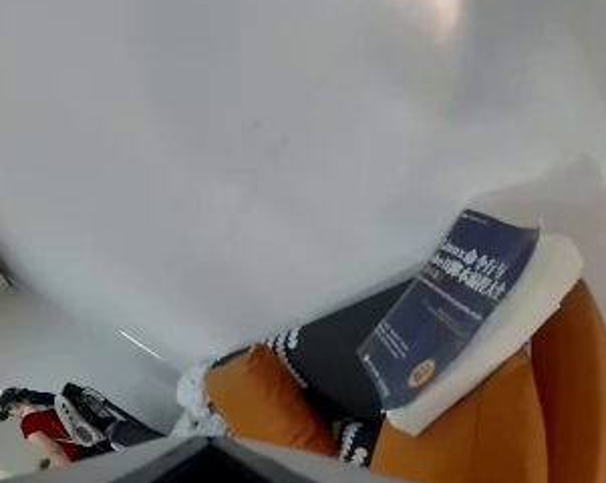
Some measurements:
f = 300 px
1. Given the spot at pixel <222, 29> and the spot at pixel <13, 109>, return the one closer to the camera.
Closer: the spot at pixel <222, 29>
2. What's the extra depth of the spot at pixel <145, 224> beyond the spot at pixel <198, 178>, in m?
My estimate is 0.146m.
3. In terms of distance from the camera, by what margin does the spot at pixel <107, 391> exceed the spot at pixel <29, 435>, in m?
It's 1.037m deeper.
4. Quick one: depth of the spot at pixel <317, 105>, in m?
It's 0.355m away.
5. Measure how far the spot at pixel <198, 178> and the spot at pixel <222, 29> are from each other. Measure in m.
It's about 0.241m.
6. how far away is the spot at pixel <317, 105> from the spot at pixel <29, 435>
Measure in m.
My estimate is 1.886m.
